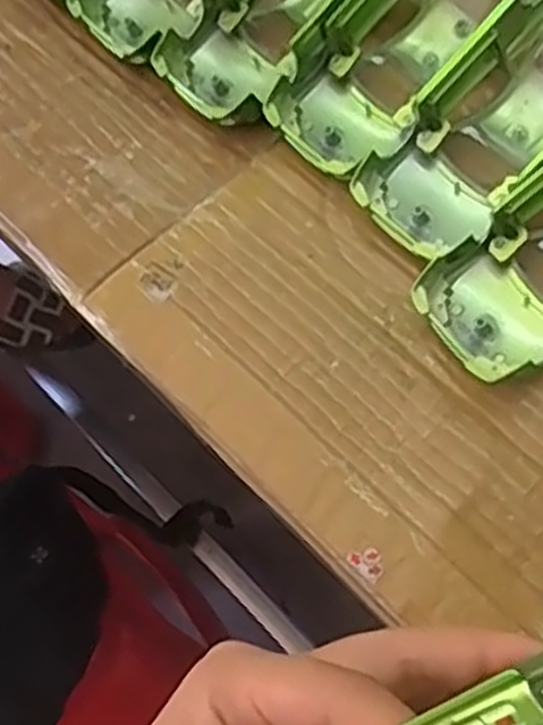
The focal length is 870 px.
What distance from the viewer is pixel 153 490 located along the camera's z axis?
1207mm

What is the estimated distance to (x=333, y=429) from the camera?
30.2 cm

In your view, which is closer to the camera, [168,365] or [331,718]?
[331,718]

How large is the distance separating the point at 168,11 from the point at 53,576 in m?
0.379

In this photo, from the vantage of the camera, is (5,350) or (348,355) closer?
(348,355)

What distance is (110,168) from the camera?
0.369 metres

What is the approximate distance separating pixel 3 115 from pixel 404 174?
0.172 metres

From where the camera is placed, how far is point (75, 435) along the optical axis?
47.30 inches

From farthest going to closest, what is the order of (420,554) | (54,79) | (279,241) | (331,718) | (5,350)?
(5,350)
(54,79)
(279,241)
(420,554)
(331,718)

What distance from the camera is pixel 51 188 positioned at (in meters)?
0.368

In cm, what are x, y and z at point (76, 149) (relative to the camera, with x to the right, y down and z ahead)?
(-8.0, -8.7, 37.9)

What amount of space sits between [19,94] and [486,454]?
0.828 feet

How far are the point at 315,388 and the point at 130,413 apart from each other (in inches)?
36.38

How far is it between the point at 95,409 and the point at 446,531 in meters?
0.967

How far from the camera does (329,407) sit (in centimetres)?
30.6

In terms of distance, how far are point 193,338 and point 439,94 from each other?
13.0cm

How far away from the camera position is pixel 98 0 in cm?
40.1

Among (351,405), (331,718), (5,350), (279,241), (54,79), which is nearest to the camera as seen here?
(331,718)

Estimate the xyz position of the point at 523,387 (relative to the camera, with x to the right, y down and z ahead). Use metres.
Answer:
(0.089, 0.009, 0.303)

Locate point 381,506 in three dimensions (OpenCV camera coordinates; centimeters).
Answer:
(3.7, 4.9, 28.7)

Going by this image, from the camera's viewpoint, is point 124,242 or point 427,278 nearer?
point 427,278

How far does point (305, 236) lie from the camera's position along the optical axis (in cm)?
34.2

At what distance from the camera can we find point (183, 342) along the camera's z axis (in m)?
0.325
